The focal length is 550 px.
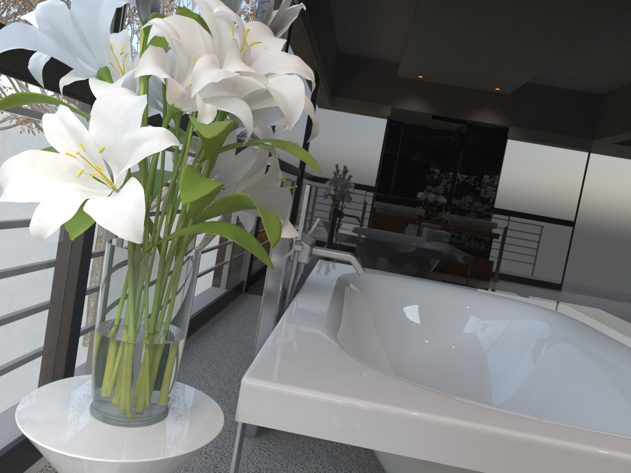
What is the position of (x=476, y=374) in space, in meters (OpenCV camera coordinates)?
(0.76, 0.67, 2.57)

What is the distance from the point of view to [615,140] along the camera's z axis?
391 centimetres

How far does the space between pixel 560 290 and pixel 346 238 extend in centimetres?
161

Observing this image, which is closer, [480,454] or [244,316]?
[480,454]

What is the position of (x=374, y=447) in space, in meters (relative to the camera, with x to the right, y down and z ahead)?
(0.11, 0.39, 1.00)

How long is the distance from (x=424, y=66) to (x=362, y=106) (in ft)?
1.75

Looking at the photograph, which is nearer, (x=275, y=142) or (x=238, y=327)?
(x=275, y=142)

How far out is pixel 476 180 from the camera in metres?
4.01

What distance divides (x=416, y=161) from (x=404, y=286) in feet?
5.07

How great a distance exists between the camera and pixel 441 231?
4.05 m

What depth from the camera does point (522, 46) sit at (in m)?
3.92

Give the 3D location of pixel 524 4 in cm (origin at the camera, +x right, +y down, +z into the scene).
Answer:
(149, -162, 390)

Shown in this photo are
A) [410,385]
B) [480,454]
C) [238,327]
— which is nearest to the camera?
[480,454]

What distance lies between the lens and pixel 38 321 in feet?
6.59

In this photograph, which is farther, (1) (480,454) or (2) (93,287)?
(2) (93,287)

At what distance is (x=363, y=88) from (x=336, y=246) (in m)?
1.19

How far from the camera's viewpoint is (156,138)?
25.2 inches

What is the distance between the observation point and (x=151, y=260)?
771mm

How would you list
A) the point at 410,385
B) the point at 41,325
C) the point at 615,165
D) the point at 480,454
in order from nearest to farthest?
the point at 480,454, the point at 410,385, the point at 41,325, the point at 615,165

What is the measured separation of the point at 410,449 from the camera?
99 centimetres

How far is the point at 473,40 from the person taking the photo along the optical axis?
12.9 feet

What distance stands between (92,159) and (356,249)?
3.47m

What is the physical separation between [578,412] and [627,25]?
10.2 feet
